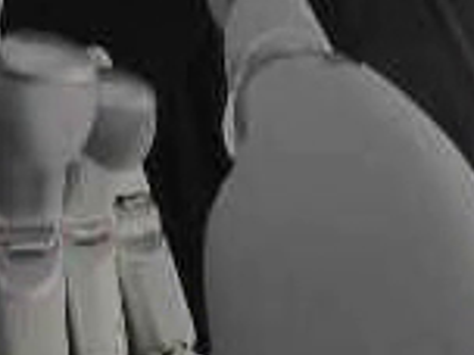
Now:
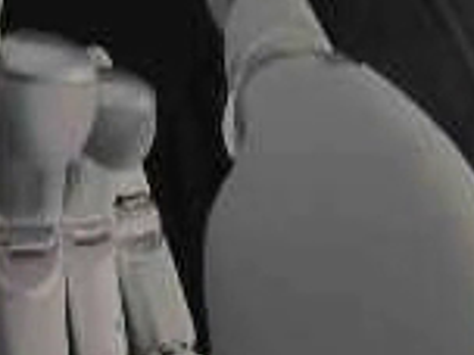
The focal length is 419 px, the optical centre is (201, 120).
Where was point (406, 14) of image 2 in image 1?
[406, 9]
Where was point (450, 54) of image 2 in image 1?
[449, 51]
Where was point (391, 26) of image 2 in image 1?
[390, 21]
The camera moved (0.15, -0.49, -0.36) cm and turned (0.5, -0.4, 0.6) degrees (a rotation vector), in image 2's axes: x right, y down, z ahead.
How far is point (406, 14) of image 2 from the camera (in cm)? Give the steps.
Same point in image 1: (406, 9)
Lens distortion: too large to triangulate
Depth by eye ≈ 88.5 cm
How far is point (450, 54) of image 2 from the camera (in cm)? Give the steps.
Same point in image 1: (449, 51)
Lens distortion: too large to triangulate
Depth by eye ≈ 96.8 cm
